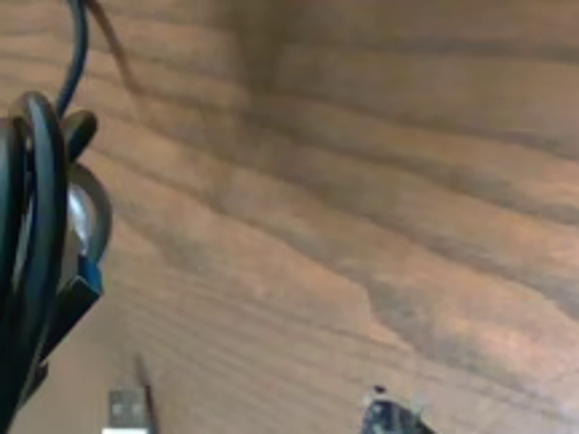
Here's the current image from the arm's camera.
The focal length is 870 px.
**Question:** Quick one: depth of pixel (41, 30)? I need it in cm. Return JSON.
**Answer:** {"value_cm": 30}

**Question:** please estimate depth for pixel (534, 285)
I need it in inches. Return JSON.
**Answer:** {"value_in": 7}

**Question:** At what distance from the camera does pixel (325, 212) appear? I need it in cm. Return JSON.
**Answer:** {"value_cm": 21}

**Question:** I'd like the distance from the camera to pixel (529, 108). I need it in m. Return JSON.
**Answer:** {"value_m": 0.17}

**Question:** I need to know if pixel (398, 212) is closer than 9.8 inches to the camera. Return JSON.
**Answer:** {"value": true}

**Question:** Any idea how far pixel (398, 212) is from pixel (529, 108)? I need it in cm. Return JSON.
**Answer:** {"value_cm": 4}

